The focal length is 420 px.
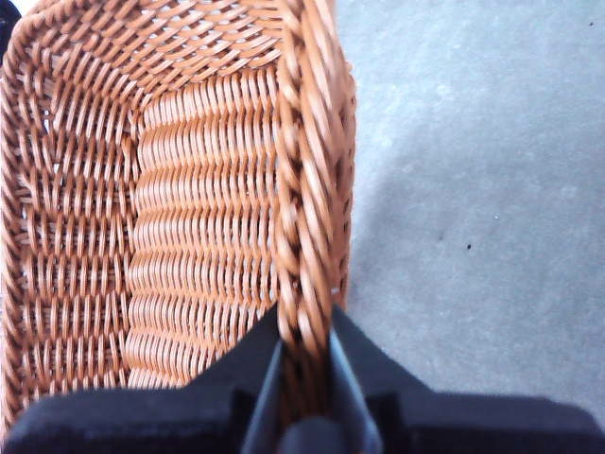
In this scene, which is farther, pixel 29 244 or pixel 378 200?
pixel 378 200

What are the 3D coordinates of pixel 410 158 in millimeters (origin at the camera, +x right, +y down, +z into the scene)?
(97, -65, 412)

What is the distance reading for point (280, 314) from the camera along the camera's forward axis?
0.106 metres

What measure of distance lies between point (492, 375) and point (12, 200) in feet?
1.025

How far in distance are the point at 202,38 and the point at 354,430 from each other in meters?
0.184

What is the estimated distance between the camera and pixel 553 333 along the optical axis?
29.6cm

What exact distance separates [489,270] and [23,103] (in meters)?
0.322

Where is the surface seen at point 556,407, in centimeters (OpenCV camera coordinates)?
(3.3, 2.5, 5.8)

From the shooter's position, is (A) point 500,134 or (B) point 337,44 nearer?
(B) point 337,44

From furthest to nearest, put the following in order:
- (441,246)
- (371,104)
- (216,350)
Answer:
(371,104) > (441,246) > (216,350)

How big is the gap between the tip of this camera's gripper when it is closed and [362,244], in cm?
26.7

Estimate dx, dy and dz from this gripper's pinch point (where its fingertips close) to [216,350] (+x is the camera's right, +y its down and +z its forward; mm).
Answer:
(-42, 31, 59)

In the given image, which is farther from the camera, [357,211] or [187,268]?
[357,211]

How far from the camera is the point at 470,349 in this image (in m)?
0.316

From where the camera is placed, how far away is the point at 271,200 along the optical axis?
0.619 ft

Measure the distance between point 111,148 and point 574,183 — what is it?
330 mm

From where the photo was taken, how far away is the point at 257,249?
188 mm

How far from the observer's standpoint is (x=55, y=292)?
21.9 cm

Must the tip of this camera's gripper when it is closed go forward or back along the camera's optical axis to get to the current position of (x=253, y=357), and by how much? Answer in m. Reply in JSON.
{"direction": "back", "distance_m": 0.044}

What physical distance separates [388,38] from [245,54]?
0.352 meters

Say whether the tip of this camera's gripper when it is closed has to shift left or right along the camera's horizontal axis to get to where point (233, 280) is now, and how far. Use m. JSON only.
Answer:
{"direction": "left", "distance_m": 0.035}

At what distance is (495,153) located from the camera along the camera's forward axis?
37.3 cm

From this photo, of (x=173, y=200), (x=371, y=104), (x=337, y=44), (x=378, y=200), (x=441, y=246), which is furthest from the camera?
(x=371, y=104)

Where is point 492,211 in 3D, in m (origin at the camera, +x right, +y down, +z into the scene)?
(0.151, -0.012, 0.352)

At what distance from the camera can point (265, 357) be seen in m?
0.090

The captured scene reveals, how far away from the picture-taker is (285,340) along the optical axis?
0.102 meters

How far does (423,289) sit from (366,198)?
0.110 meters
